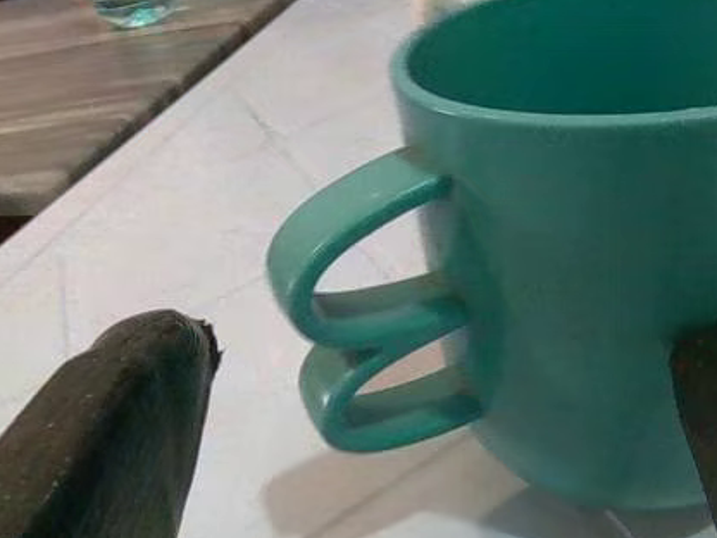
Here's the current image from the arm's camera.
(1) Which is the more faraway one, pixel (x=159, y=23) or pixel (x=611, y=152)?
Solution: Pixel (x=159, y=23)
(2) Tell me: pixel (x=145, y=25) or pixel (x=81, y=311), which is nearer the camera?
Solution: Pixel (x=81, y=311)
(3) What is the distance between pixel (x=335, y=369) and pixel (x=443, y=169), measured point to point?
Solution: About 4.2 centimetres
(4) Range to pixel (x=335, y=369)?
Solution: About 12.6 centimetres
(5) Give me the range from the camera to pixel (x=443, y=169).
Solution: About 10.6 centimetres
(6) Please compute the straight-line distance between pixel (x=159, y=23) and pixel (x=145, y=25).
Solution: About 1.2 centimetres
